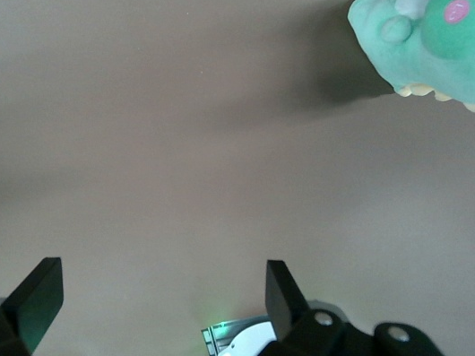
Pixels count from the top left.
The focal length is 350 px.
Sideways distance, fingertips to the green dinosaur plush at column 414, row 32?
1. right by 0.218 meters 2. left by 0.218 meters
1.

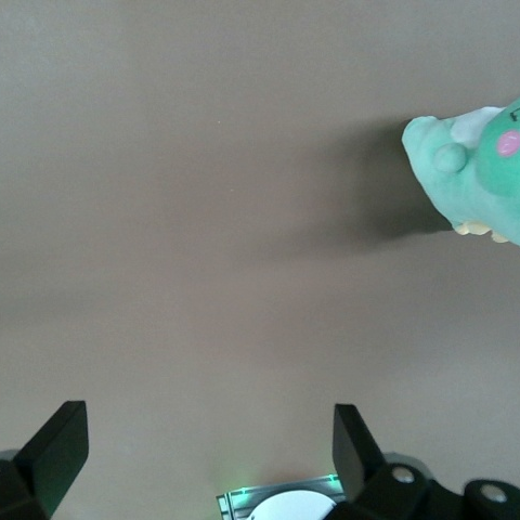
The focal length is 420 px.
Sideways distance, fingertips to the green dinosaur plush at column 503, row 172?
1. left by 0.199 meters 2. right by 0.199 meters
2.

